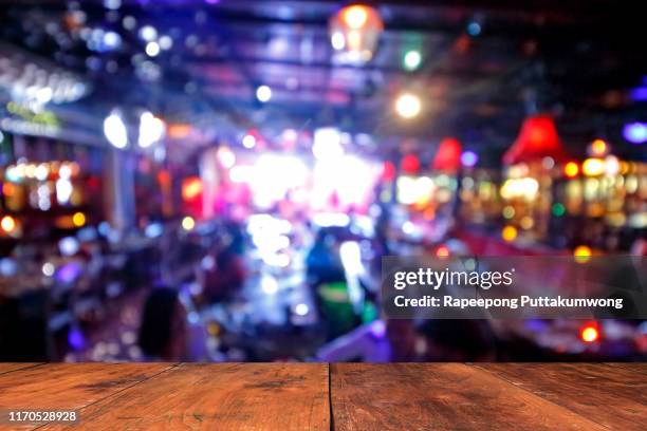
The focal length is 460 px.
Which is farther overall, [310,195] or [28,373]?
[310,195]

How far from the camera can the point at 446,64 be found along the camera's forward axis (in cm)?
628

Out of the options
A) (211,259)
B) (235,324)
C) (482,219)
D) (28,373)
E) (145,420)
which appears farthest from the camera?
(482,219)

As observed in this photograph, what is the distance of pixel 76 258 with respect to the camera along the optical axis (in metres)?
6.19

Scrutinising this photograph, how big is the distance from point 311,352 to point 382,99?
261 inches

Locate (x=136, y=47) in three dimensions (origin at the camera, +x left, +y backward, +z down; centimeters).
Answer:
(228, -563, -206)

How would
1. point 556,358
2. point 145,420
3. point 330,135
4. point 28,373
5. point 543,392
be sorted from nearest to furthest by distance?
point 145,420, point 543,392, point 28,373, point 556,358, point 330,135

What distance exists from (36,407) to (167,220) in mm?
11115

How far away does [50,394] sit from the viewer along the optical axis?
1.14m

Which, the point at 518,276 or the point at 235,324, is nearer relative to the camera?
the point at 518,276

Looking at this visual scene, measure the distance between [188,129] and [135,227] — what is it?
245 centimetres

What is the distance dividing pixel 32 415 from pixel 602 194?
10692mm

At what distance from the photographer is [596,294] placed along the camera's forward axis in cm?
225

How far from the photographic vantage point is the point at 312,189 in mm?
12312

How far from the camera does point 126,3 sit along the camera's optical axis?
4.39 metres

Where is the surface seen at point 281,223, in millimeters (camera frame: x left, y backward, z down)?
(883, -9766, 168)

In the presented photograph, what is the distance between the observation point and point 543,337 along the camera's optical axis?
3.39m

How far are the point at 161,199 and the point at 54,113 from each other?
4.26 metres

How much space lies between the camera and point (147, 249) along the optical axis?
816cm

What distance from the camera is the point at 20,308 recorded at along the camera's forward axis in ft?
14.0

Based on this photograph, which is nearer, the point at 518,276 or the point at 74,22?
the point at 518,276

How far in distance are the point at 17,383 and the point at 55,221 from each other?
7492mm

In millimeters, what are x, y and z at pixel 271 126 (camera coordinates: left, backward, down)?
(1232, -10867, -2103)
